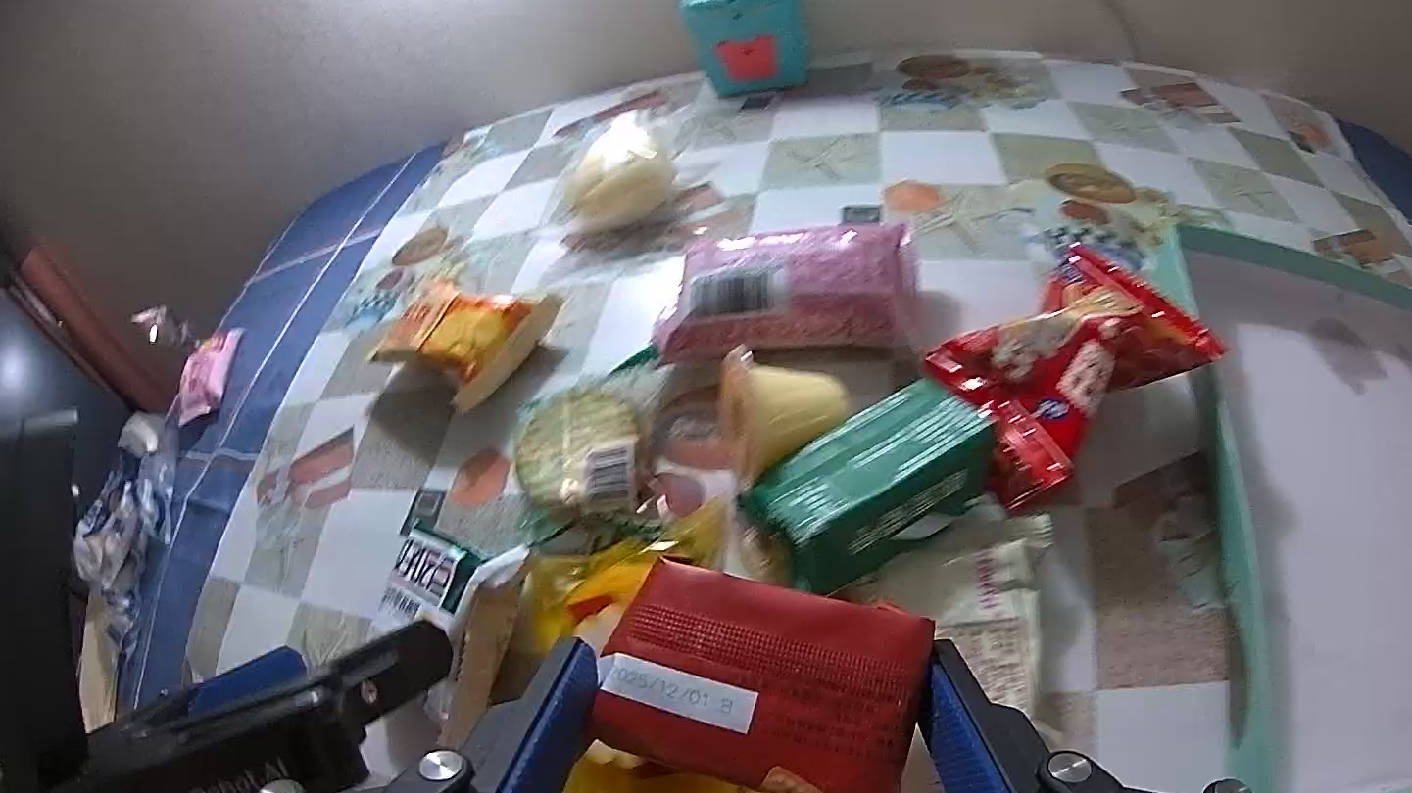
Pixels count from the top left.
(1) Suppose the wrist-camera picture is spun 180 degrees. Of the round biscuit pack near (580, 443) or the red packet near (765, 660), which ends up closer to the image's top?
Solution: the red packet
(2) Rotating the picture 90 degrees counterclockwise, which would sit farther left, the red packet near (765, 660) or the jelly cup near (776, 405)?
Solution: the jelly cup
